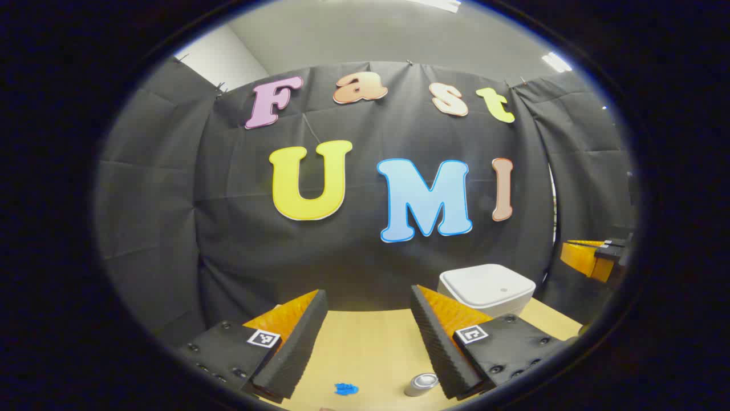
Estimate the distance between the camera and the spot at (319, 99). 724 millimeters
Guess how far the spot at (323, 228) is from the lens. 682 millimeters
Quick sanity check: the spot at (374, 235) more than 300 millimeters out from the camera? yes
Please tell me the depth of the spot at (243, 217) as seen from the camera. 679 millimeters
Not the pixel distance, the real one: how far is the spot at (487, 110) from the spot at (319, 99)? 907 millimeters
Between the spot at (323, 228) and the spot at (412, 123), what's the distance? 632 millimeters
